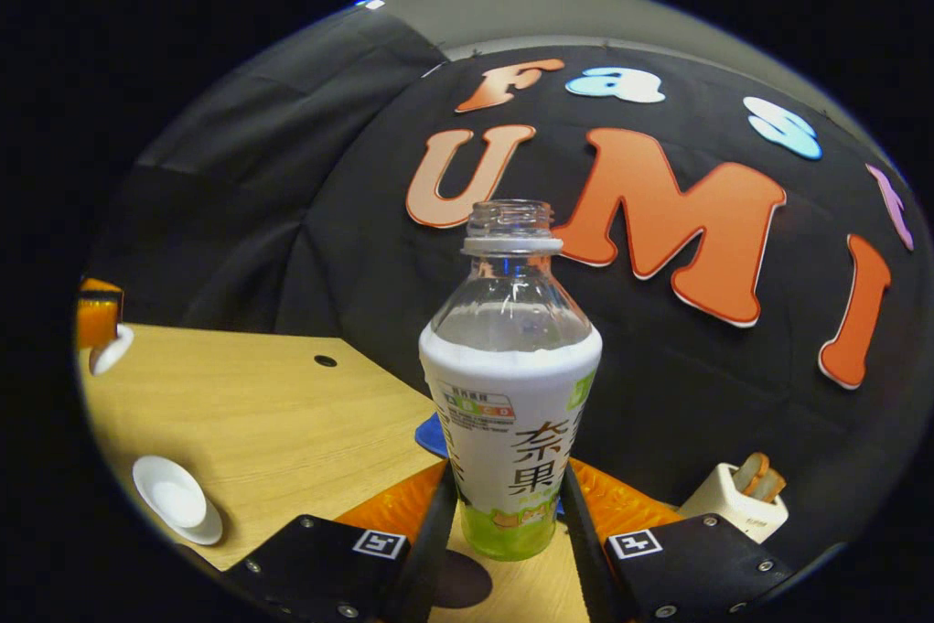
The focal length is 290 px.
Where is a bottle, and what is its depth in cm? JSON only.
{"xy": [509, 339], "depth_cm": 7.5}
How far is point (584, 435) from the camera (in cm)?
42.0
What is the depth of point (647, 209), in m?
0.356
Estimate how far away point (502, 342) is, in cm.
7.4
